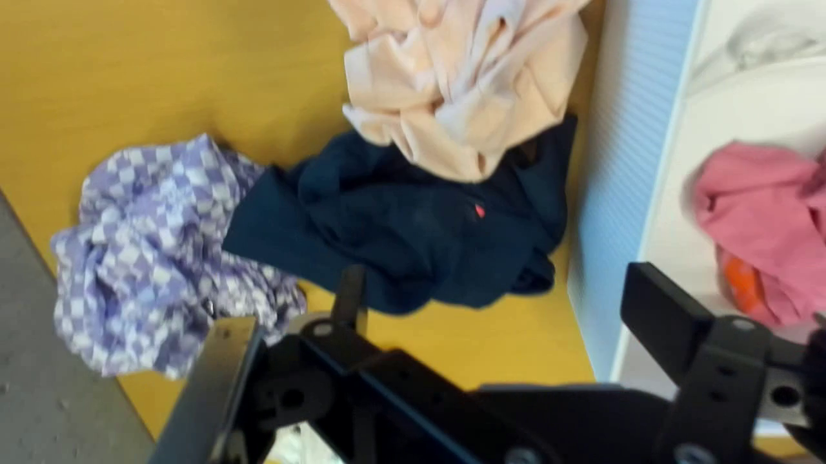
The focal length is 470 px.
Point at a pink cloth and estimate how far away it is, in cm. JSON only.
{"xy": [758, 187], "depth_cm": 39.5}
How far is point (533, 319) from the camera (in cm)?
52.0
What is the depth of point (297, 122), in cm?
42.3
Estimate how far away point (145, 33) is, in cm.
39.5
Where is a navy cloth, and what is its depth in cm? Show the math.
Position in the image: (452, 242)
Opposite edges: (227, 233), (566, 209)
Size in pixels = √((566 - 227)² + (233 - 209)²) = 340 px
Actual size ≈ 28.1 cm
Depth = focal length · actual size / size in pixels = 470 · 28.1 / 340 = 38.8 cm
